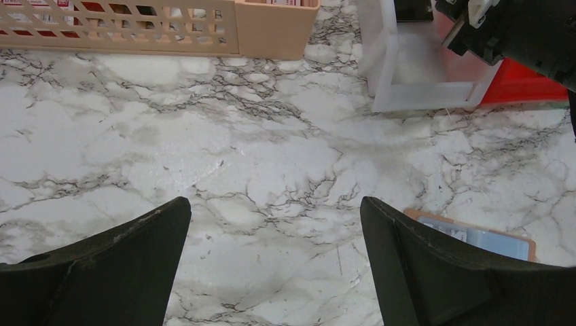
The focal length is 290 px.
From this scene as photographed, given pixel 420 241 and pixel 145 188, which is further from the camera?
pixel 145 188

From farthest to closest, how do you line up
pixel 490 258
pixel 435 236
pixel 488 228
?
pixel 488 228 → pixel 435 236 → pixel 490 258

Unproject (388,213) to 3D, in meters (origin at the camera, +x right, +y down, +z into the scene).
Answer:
(0.039, 0.019, 0.116)

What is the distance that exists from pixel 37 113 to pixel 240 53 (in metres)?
0.21

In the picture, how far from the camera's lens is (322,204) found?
310 millimetres

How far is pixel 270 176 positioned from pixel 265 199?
0.080 feet

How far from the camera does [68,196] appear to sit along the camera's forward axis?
281 mm

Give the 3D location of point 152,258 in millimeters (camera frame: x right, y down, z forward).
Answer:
(-50, 33, 106)

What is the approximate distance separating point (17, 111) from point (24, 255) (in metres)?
0.14

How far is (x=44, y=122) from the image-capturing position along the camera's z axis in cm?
28.7

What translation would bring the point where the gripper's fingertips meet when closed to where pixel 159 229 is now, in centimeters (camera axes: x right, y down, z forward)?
(-4.3, 0.6, -3.7)

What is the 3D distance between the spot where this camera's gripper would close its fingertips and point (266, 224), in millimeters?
157

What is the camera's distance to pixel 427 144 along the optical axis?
33.4 cm

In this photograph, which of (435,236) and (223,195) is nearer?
(435,236)

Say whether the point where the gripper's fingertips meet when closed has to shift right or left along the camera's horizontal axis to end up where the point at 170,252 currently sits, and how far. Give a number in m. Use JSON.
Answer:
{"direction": "left", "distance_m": 0.044}

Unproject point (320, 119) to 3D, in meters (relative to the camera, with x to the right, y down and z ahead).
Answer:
(0.032, -0.051, 0.322)

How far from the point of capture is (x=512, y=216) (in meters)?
0.34

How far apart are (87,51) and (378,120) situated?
1.036 ft

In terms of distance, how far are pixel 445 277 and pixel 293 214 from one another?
0.777ft

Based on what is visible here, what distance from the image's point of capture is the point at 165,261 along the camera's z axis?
11.7cm

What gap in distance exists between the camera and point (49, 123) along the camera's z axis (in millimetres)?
287

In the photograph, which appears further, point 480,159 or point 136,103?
point 480,159

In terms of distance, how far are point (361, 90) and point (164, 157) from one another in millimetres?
225

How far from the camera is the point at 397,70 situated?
1.110ft

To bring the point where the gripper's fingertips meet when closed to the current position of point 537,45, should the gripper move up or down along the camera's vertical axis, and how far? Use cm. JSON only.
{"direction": "up", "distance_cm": 9.6}

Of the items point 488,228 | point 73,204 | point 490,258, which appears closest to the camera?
point 490,258

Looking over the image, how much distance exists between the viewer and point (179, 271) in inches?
11.20
